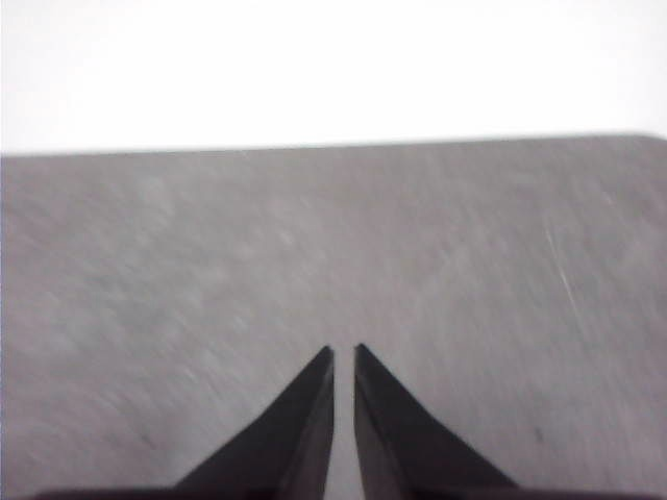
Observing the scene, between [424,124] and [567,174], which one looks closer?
[567,174]

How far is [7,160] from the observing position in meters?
0.699

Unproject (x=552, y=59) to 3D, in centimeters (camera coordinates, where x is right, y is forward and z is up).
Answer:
(29.0, 64.9, 26.0)

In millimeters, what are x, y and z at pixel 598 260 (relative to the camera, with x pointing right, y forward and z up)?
(246, 454, -12)

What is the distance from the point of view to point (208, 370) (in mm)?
352

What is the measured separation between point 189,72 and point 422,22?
0.331m

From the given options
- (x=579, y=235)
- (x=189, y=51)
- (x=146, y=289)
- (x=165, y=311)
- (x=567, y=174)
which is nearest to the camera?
(x=165, y=311)

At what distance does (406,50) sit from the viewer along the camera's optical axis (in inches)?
25.48

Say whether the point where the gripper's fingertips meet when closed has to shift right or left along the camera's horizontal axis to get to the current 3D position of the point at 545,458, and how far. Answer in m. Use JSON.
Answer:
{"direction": "right", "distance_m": 0.123}

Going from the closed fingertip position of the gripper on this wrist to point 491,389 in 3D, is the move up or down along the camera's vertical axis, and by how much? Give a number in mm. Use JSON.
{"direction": "down", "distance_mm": 70}

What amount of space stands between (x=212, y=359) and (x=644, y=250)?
0.420 metres

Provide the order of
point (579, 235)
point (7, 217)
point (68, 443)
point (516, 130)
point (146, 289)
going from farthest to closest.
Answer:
point (516, 130) → point (7, 217) → point (579, 235) → point (146, 289) → point (68, 443)

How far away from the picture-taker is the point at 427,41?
2.099 feet

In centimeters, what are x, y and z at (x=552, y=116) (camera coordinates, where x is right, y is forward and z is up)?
(30.9, 69.3, 19.5)

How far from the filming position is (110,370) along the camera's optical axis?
354mm

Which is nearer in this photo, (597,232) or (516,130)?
(597,232)

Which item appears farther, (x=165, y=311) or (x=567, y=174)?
(x=567, y=174)

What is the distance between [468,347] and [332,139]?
17.52 inches

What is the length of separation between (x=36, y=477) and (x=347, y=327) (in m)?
0.228

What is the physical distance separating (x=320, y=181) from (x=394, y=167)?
0.109m

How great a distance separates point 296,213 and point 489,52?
0.354 metres

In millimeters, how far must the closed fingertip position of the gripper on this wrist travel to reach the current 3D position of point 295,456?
50

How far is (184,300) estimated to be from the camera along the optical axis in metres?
0.422

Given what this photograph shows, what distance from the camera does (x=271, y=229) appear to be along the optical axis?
520 millimetres

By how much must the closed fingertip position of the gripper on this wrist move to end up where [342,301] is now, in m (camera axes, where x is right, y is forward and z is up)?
(-0.001, 0.293, -0.018)

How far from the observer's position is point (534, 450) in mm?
293

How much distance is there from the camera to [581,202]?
0.547 metres
